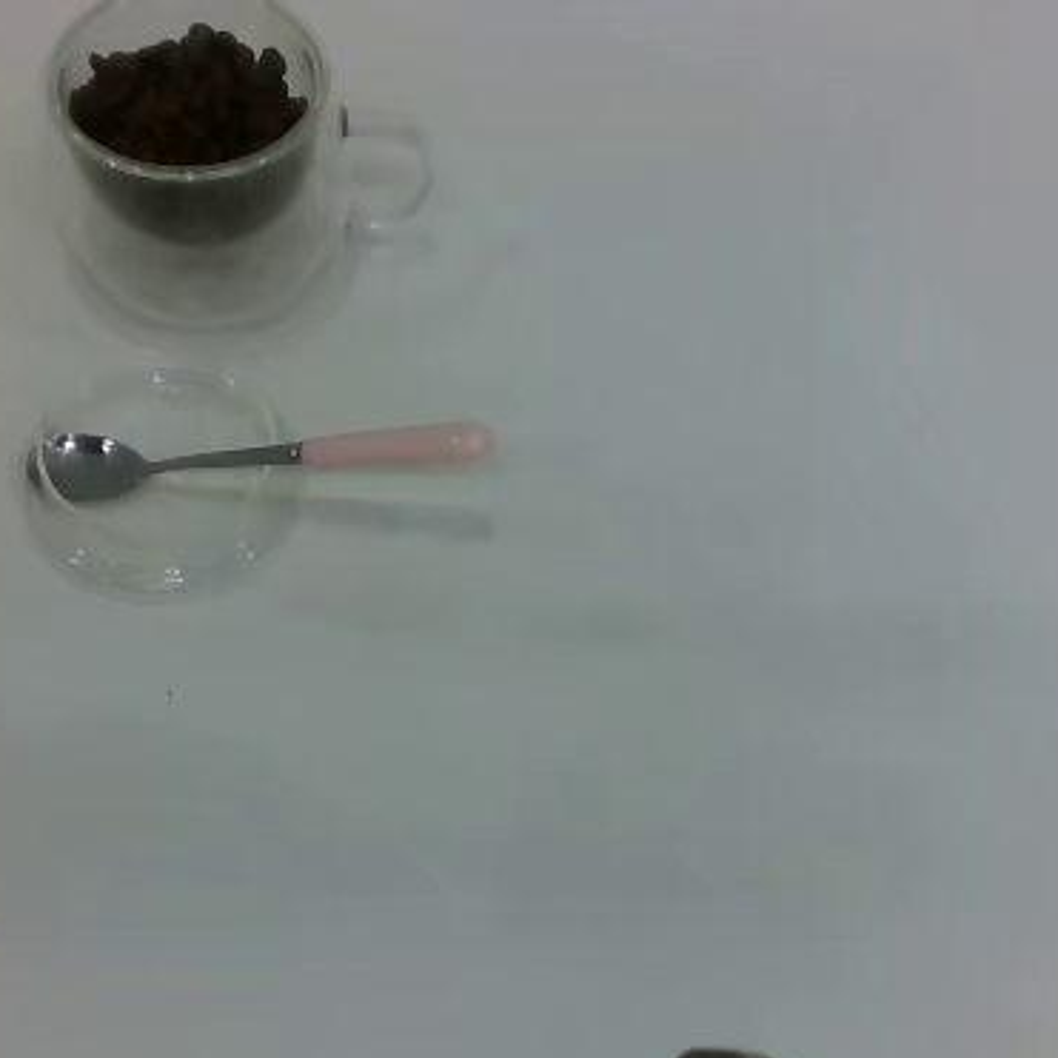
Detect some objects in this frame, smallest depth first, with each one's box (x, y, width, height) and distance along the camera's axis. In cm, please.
- dark brown coffee beans: [68, 23, 240, 142], 53.4 cm
- clear glass saucer: [14, 368, 288, 228], 54.0 cm
- spoon with pink handle: [29, 422, 464, 83], 54.6 cm
- clear glass mug: [46, 0, 387, 325], 56.7 cm

